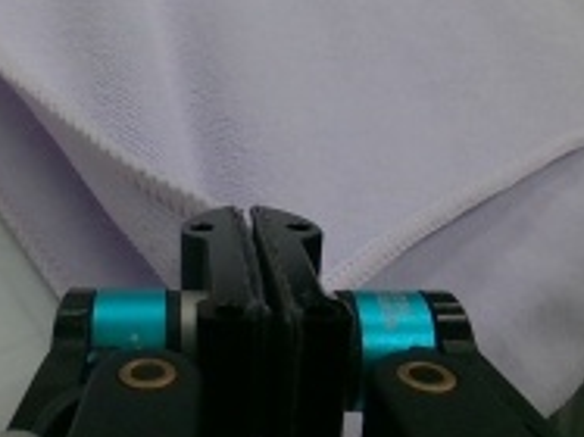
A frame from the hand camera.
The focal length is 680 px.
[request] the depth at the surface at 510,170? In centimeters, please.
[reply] 22.6 centimeters
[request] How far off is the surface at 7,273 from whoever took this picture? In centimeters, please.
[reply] 13.9 centimeters
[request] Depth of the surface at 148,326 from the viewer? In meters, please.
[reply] 0.083 meters
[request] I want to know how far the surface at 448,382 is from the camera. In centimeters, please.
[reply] 7.6 centimeters
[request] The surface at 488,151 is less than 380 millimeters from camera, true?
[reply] yes
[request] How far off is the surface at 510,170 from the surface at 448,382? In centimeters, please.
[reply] 16.2 centimeters
